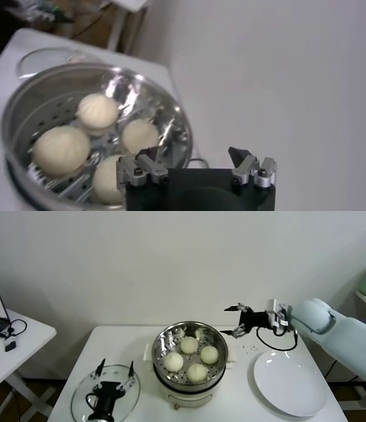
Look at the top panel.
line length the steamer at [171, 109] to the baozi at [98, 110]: 152 mm
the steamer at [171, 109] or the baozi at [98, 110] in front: the baozi
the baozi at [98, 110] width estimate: 75 mm
